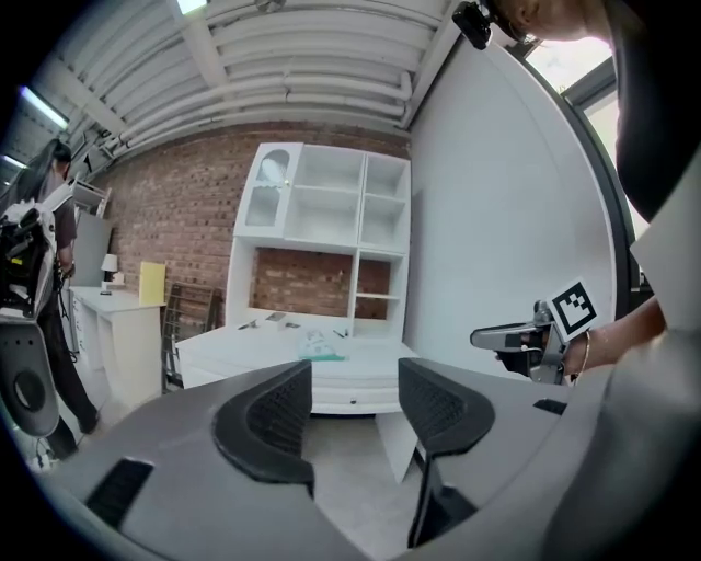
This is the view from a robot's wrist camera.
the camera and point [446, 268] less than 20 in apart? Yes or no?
No
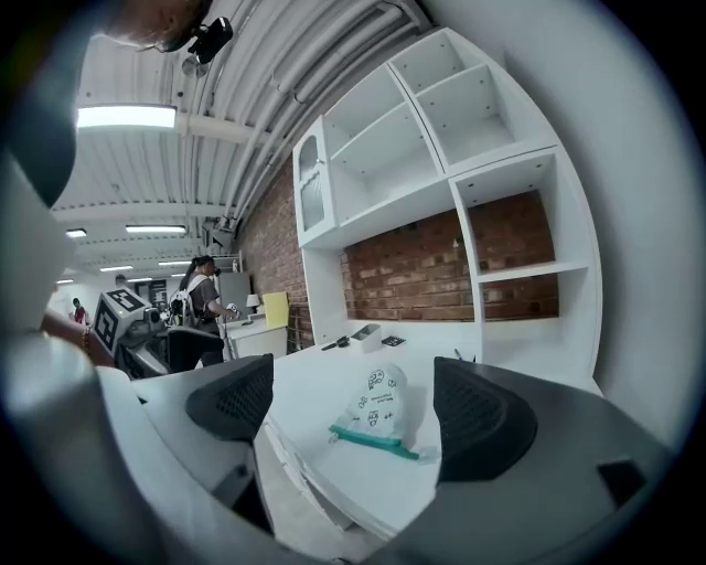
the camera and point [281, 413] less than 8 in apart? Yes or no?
No
